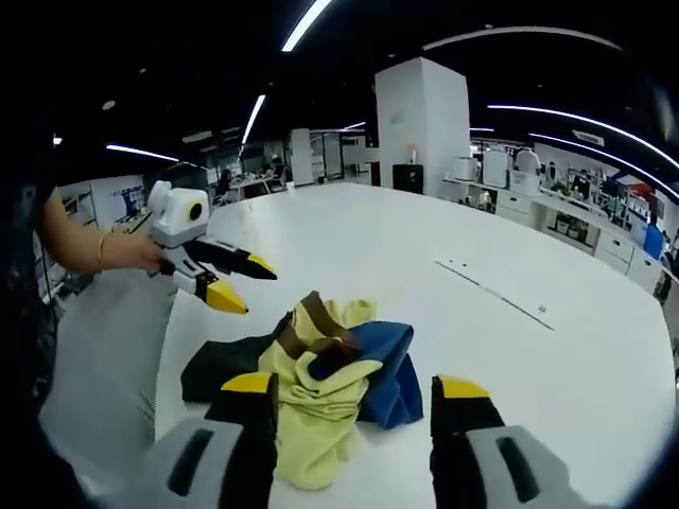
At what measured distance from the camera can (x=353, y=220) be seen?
2.558ft

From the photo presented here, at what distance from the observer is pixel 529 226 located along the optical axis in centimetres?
162.9

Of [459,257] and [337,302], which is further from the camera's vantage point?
[459,257]

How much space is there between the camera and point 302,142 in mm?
5350

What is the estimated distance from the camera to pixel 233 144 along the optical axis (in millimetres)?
4888

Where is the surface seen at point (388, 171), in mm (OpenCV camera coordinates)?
(570, -1500, 3066)

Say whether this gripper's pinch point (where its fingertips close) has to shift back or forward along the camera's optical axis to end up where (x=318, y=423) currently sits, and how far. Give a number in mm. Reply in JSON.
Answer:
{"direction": "forward", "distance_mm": 28}

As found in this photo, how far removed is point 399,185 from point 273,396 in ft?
9.72

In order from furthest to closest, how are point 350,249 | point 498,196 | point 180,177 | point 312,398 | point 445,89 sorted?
point 180,177 → point 445,89 → point 498,196 → point 350,249 → point 312,398

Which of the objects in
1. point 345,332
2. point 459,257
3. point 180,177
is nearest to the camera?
point 345,332

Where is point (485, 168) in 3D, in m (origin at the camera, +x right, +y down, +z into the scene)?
(1.418, -1.094, 1.864)

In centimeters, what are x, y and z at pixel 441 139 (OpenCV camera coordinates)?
(119.4, -173.5, 238.5)

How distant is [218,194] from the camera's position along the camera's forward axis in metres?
4.44

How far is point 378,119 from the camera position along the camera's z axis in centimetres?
288.8

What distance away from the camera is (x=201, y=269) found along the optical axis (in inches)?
8.67

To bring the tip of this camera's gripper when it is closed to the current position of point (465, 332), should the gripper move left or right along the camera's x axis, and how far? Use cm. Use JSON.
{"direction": "right", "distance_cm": 15.1}

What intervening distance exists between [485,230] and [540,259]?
22.6 centimetres

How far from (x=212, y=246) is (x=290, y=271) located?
23.1cm

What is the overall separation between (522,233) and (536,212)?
1725 millimetres

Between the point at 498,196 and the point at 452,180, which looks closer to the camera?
the point at 498,196

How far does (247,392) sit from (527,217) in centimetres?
237.8

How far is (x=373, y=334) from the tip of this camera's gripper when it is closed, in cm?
11.4

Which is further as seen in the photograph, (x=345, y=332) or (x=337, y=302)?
(x=337, y=302)

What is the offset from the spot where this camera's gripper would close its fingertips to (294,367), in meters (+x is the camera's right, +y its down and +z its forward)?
(-0.061, 0.030, 0.054)

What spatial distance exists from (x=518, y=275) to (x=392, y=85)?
3.42m

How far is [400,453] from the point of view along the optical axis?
151 mm

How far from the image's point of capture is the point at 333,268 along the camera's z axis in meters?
0.47
